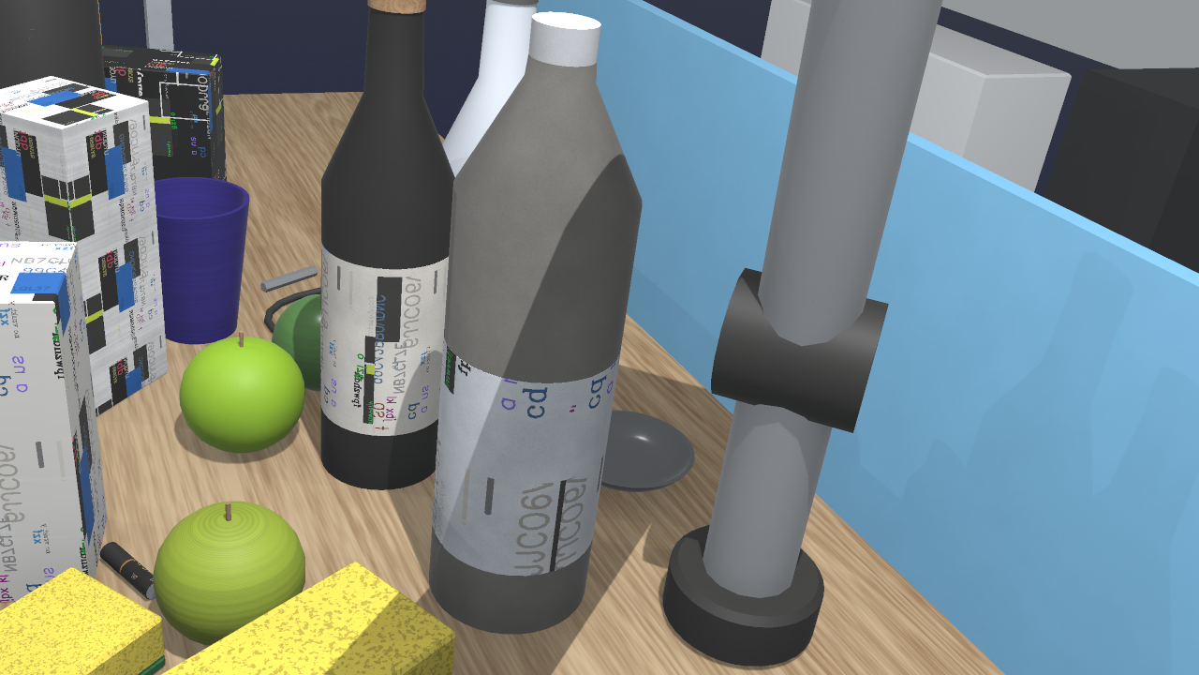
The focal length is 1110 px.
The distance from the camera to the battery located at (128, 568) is fifty-eight centimetres.
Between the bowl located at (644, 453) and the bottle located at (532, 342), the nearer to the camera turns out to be the bottle.
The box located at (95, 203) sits sixty-six centimetres from the camera.
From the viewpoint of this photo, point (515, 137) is forty-eight centimetres away.
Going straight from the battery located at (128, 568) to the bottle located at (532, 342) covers twenty-six centimetres.
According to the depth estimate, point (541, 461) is fifty-three centimetres from the camera.
